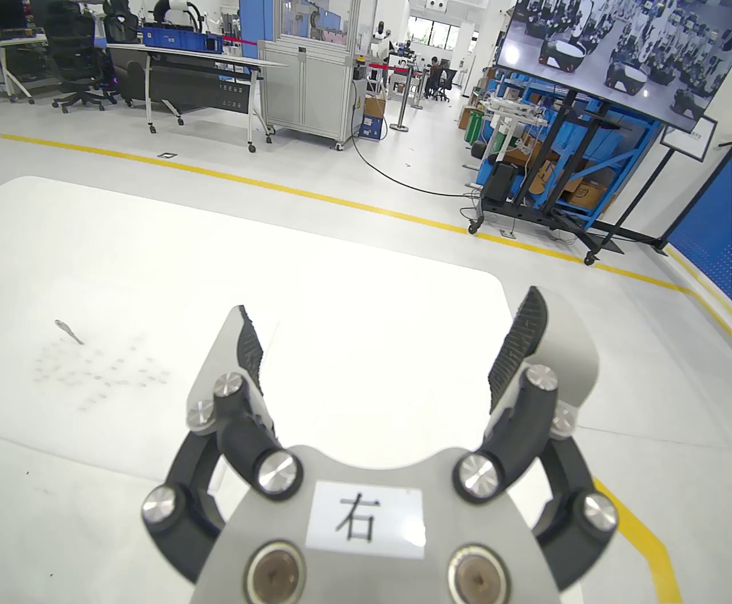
### The point at x=182, y=285 is how far from the point at x=642, y=445 in m? Just the number.
1.80

### Which one is more in the foreground, the point at x=182, y=285 or the point at x=170, y=43?
point at x=182, y=285

### I need to know which is nearer the camera, the point at x=642, y=445 or the point at x=593, y=170.
point at x=642, y=445

### Tell me how far into the scene the point at x=92, y=152 sits, measured from the camera. In m, please. Just the number.
2.25

### For this photo, is the point at x=205, y=243 or the point at x=311, y=192 closer to the camera?
point at x=205, y=243

### How far is the point at x=205, y=243 from the point at x=593, y=170 in m? Just the number.
3.29

### Checking: how far is the point at x=92, y=152 from the point at x=311, y=192 in m? Just the number.
2.08

